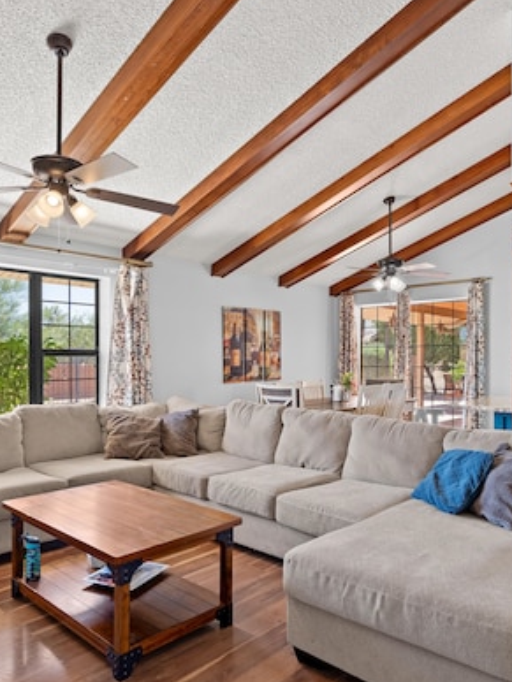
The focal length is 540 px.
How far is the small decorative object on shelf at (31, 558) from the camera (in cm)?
281.8
